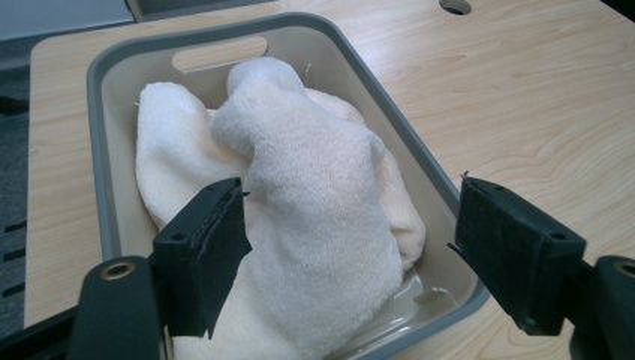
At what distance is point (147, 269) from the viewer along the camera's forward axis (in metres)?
0.06

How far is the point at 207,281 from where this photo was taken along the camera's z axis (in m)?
0.07

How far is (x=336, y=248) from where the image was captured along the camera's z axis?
16.1 centimetres

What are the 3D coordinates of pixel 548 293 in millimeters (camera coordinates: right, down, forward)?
(50, 24, 69)

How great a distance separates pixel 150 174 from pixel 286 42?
165 millimetres

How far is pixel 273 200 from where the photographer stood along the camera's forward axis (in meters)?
0.17

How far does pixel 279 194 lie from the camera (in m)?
0.16

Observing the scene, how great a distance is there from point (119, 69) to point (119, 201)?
0.393 feet

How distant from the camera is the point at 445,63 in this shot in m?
0.41

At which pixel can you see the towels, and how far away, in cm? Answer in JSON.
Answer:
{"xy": [315, 186], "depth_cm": 15.9}

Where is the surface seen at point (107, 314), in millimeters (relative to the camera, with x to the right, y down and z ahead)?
(-35, 22, 53)

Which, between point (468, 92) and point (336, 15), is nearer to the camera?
point (468, 92)

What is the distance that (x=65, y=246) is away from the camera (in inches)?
9.85

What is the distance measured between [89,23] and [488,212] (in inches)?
61.94

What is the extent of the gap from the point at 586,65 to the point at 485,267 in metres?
0.49

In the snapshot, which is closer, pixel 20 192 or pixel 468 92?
pixel 468 92

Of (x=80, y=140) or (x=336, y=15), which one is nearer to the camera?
(x=80, y=140)

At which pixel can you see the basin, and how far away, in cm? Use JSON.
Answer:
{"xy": [430, 167], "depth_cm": 20.8}

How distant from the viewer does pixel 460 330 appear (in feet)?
0.79
